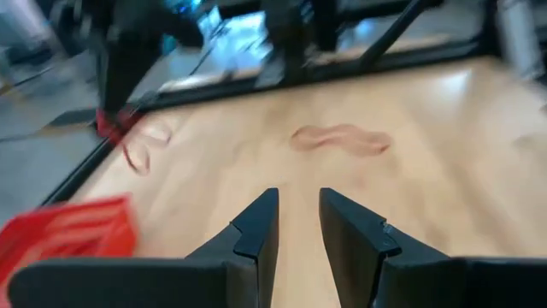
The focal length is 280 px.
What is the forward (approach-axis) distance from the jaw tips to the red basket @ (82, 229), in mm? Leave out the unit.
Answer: 185
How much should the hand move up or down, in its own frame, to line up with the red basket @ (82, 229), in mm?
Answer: down by 141
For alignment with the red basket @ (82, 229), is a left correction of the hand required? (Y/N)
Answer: Y.
